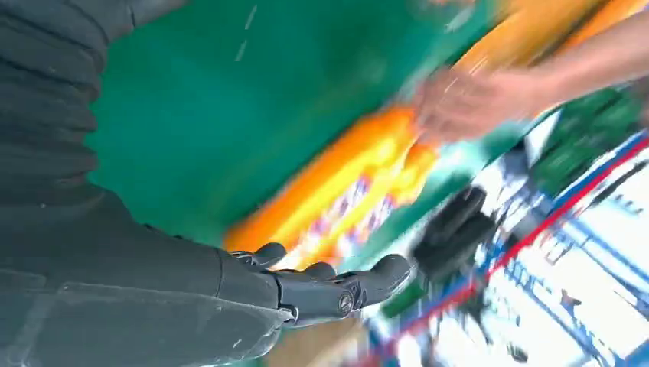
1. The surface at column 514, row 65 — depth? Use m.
Around 0.502 meters.
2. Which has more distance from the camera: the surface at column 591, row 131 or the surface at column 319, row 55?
The surface at column 591, row 131.
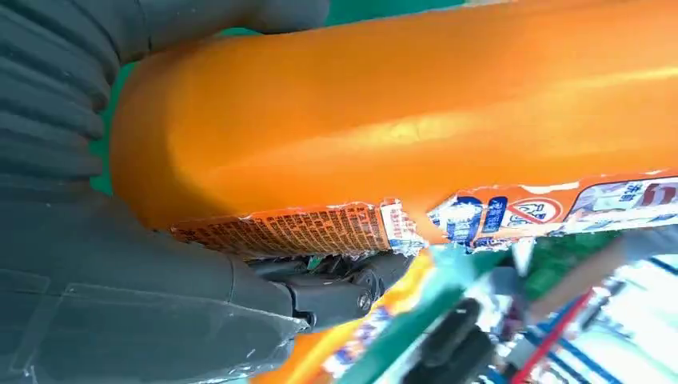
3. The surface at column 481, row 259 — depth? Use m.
Around 0.754 meters.
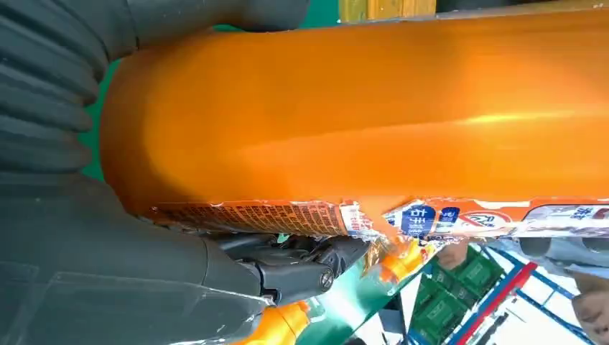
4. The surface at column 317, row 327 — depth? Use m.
Around 0.612 meters.
